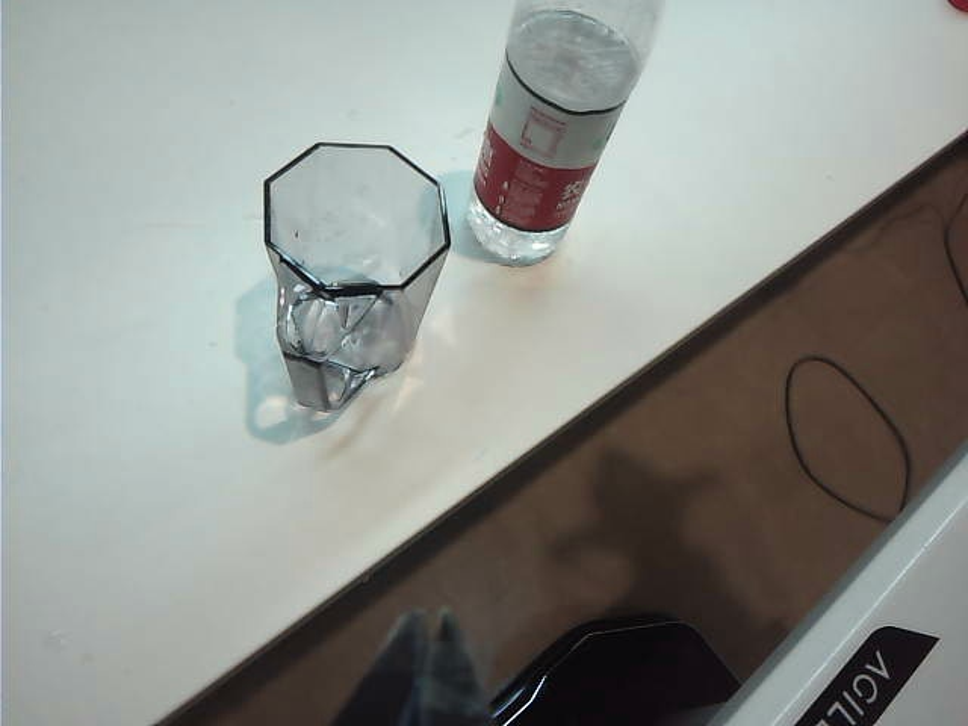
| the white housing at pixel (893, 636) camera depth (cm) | 31.1 |
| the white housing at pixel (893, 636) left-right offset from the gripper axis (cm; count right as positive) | 18.7 |
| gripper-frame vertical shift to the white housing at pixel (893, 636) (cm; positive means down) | 17.9 |
